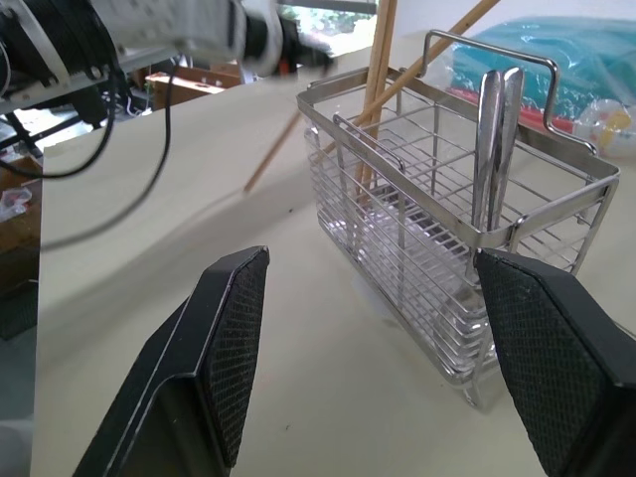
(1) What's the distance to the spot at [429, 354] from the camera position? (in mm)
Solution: 274
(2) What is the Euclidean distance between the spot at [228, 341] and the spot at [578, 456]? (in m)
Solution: 0.060
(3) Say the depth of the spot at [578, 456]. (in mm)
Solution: 62
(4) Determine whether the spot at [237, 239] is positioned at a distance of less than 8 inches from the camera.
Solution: no
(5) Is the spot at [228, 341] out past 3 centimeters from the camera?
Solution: yes
